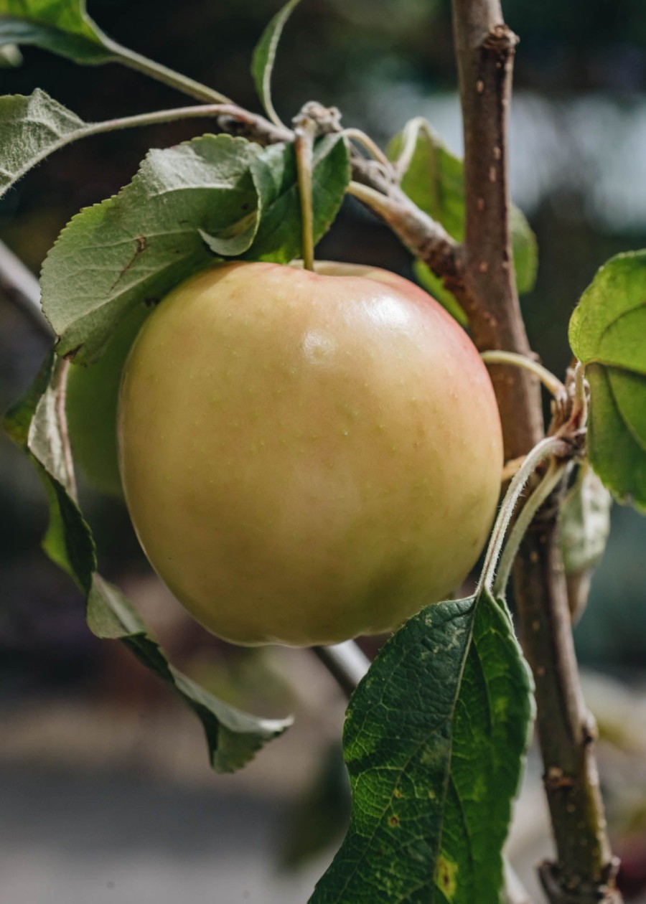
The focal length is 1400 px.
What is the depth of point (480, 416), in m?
0.285
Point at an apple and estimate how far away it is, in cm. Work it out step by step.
Position in the image: (308, 449)
Opposite edges: (174, 289), (433, 601)
Size in pixels = √((433 − 174)² + (601 − 289)²) = 405 px
Physical size ≈ 7.9 cm
Distance from the camera = focal length × physical size ÷ size in pixels = 1400 × 7.9 ÷ 405 = 27.3 cm
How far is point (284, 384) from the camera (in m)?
0.266
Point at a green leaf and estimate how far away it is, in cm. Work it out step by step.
Position in the image: (144, 238)
Opposite edges: (52, 324), (249, 142)
Size in pixels = √((249 − 52)² + (324 − 142)²) = 268 px
Physical size ≈ 5.4 cm
Distance from the camera = focal length × physical size ÷ size in pixels = 1400 × 5.4 ÷ 268 = 28.2 cm
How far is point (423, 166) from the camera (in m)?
0.407
